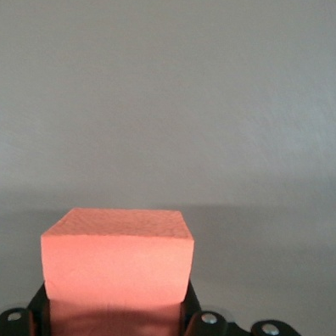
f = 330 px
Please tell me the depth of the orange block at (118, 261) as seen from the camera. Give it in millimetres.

Around 121 mm.

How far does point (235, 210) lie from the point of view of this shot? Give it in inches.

Around 10.9 in.

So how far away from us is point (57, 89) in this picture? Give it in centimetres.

Around 27.1 cm.

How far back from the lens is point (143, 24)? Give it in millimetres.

Around 273 mm.

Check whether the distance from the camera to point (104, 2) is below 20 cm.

No.

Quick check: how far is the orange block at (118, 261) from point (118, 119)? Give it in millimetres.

Around 172 mm.

